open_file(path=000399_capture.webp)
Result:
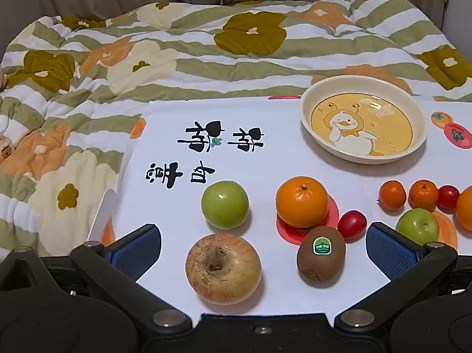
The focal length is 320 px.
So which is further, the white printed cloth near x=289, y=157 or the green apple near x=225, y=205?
Farther: the white printed cloth
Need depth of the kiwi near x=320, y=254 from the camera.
Somewhere near 0.298m.
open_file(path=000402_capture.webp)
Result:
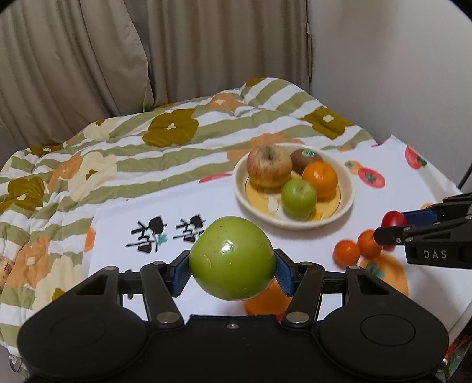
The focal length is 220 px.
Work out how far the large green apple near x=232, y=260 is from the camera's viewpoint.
That's 0.115m.
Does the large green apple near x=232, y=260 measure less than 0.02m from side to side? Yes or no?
No.
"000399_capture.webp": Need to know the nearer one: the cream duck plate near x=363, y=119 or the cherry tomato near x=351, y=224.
The cherry tomato is closer to the camera.
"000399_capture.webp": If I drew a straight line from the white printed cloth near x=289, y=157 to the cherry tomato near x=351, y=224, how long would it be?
0.141m
